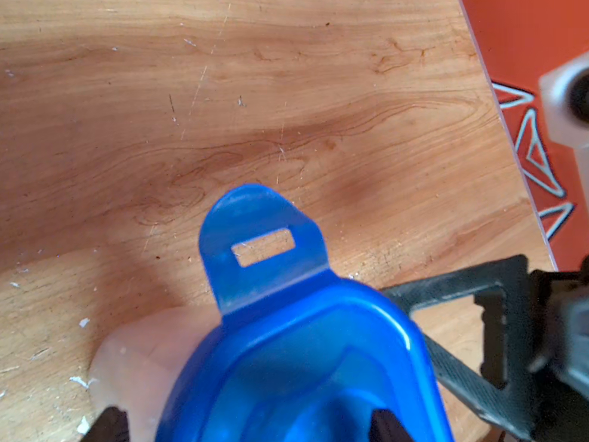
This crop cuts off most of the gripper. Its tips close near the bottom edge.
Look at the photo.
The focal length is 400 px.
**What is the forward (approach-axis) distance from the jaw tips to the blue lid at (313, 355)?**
Roughly 6 mm

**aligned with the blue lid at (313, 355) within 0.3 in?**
No

